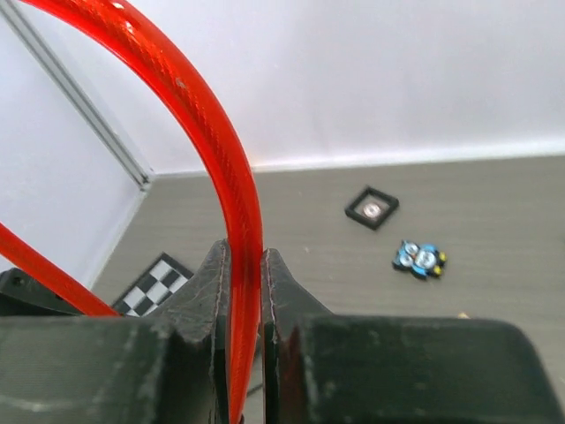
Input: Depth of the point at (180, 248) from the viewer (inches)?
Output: About 31.6 inches
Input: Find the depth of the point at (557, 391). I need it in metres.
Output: About 0.032 metres
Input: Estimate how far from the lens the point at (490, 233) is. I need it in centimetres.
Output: About 61.1 centimetres
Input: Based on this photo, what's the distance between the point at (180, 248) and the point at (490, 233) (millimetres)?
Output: About 575 millimetres
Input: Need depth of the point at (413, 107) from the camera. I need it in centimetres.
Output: About 70.1 centimetres
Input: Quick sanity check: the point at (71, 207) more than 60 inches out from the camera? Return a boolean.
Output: False
